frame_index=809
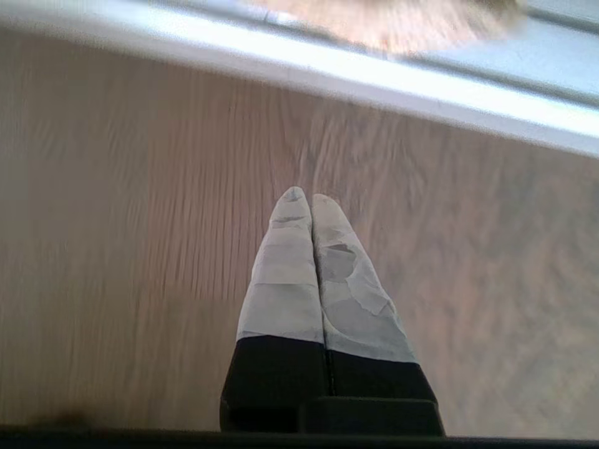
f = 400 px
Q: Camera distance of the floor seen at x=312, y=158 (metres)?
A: Around 0.348 metres.
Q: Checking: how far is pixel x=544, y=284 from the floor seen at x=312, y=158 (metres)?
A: Around 0.262 metres.
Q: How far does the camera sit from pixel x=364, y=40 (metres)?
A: Around 0.249 metres.
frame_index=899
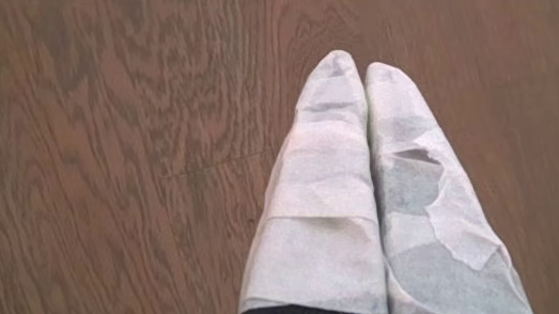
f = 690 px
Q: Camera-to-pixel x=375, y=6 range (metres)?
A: Around 0.771 metres.
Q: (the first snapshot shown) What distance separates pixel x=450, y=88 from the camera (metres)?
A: Around 0.268 metres.
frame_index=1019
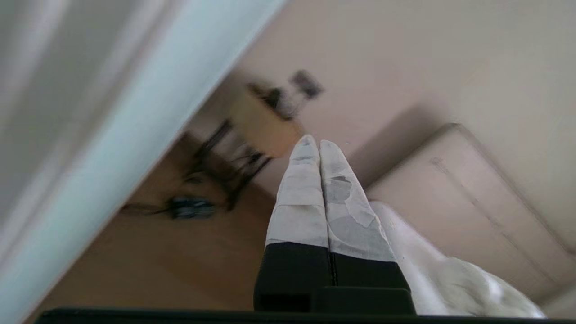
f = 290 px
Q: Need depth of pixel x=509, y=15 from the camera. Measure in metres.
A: Around 1.607 metres.
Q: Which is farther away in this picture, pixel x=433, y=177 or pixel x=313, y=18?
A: Pixel x=433, y=177.
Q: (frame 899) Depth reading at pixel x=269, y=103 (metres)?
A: Around 0.726 metres.
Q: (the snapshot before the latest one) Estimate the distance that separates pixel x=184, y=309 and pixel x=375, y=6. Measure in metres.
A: Around 0.388 metres.
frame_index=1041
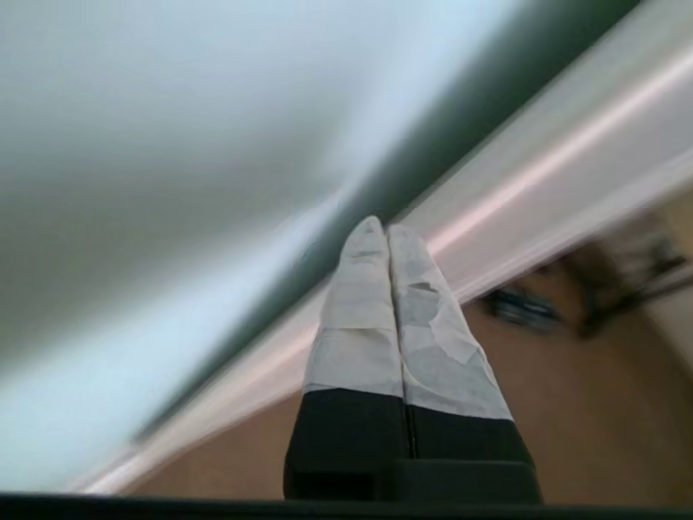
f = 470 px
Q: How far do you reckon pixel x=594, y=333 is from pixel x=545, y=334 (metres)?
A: Around 0.272 metres.
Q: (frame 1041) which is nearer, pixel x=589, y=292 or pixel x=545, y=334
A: Pixel x=545, y=334.
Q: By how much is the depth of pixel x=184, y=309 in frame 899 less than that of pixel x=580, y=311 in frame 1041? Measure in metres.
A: 0.965 metres.
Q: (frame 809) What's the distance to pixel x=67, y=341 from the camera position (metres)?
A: Around 0.399 metres.
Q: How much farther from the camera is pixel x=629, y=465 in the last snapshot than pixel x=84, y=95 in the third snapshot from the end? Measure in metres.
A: 0.725 metres.
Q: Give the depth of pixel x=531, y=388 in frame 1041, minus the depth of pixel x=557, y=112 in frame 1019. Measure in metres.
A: -0.434 metres.
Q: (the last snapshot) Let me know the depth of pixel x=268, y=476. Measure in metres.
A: Around 0.872 metres.
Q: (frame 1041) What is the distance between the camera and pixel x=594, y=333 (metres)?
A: Around 1.630 metres.
